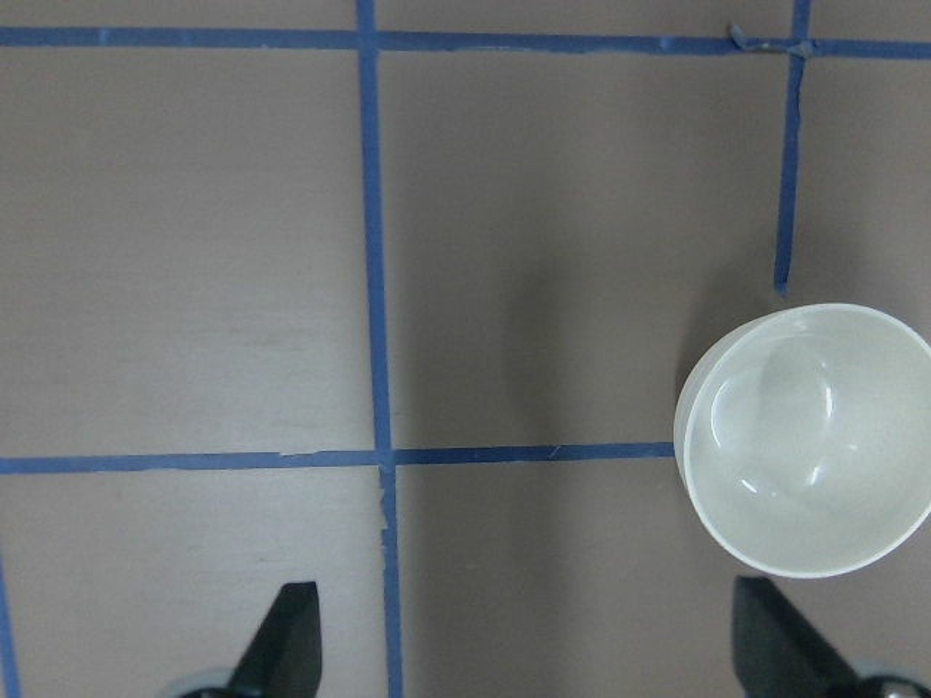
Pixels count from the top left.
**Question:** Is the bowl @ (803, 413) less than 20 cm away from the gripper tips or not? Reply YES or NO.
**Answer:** NO.

